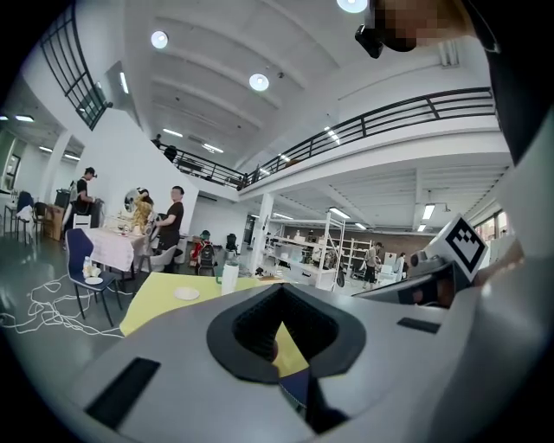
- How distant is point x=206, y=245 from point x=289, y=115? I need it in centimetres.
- About 523.3 centimetres, straight-line.
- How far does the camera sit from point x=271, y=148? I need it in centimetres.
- 582.1 centimetres or so.
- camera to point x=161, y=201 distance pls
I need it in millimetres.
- Around 2644 millimetres.
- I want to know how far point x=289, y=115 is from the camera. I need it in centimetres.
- 424.3 centimetres, roughly.
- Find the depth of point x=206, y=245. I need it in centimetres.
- Close to 237.1 centimetres.
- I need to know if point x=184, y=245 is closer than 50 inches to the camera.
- no
